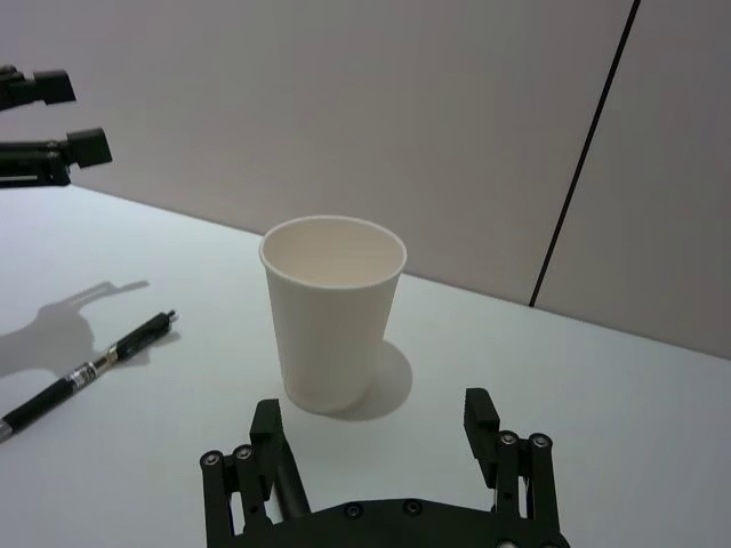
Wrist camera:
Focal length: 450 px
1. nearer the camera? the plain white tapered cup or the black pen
plain white tapered cup
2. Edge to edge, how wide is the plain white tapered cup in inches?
2.9
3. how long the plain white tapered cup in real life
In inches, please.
5.1
